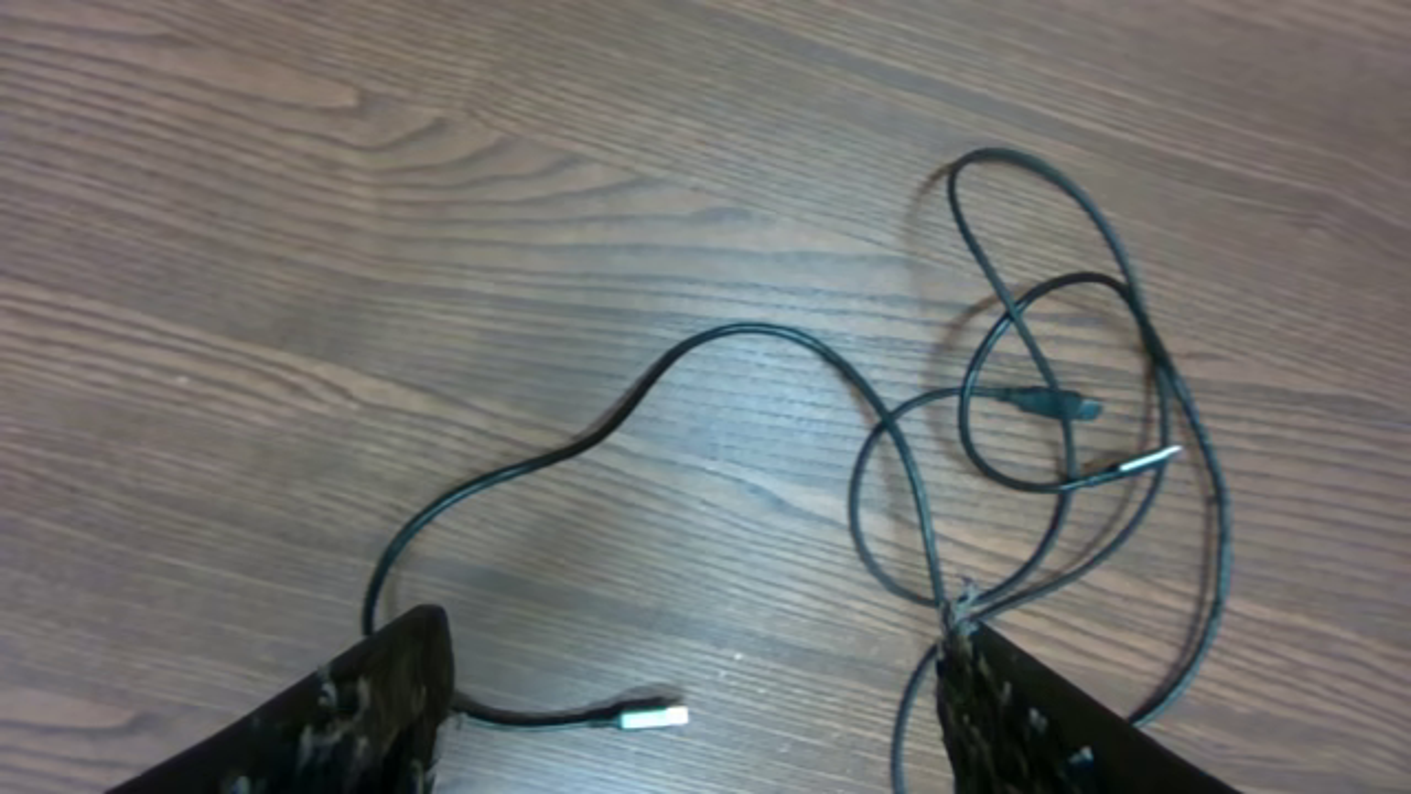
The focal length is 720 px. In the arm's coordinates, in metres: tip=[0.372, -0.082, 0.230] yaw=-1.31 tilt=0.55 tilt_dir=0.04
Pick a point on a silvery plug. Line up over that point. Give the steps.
Silvery plug: at (651, 713)
Going straight down, the gripper lands at: (633, 508)
Offset right in the image ≈ 0.010 m
Offset up in the image ≈ -0.092 m
Image right, in the arm's axes = (cos(yaw), sin(yaw)) = (cos(-1.31), sin(-1.31)) = (0.258, -0.966)
Image up, in the arm's axes = (-sin(yaw), cos(yaw)) = (0.966, 0.258)
Move = offset right × image right + offset up × image up = 0.010 × (0.258, -0.966) + (-0.092) × (0.966, 0.258) = (-0.086, -0.033) m
Goal = tip + move = (0.372, -0.082) + (-0.086, -0.033) = (0.286, -0.115) m
Length of the move = √((-0.086)² + (-0.033)²) = 0.092 m
Lined up before the move (within 0.02 m)? 0.092 ≥ 0.02, so no
